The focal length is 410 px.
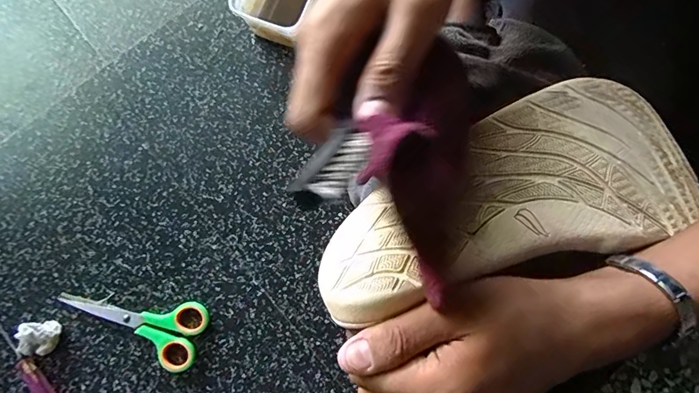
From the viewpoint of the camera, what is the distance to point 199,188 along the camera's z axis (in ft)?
1.48

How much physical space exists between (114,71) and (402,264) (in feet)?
1.40

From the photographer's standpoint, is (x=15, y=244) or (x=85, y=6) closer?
(x=15, y=244)

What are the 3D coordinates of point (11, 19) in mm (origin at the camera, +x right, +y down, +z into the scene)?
(-526, -277, 654)

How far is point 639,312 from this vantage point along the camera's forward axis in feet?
0.65

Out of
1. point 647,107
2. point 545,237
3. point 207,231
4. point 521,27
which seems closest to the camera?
point 545,237

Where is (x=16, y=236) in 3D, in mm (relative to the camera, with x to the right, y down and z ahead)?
(-349, 41, 448)

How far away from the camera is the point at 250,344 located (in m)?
0.42

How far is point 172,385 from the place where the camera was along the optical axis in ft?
1.38

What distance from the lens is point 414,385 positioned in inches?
7.81

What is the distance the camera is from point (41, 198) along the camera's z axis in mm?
452

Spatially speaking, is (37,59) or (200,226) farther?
(37,59)

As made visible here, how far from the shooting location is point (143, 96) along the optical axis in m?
0.47

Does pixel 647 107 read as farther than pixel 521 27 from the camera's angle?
No

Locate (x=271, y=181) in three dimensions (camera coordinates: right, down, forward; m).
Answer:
(-0.084, -0.016, 0.449)

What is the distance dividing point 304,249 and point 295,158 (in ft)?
0.33

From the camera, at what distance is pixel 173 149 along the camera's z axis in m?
0.46

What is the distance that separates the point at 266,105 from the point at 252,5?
11.0 cm

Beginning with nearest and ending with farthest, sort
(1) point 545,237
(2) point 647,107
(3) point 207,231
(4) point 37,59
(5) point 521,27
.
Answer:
(1) point 545,237 → (2) point 647,107 → (5) point 521,27 → (3) point 207,231 → (4) point 37,59

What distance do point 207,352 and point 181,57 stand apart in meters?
0.32

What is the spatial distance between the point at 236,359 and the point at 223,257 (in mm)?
102

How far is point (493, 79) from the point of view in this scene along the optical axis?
0.28 m

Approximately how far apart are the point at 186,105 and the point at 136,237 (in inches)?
5.99
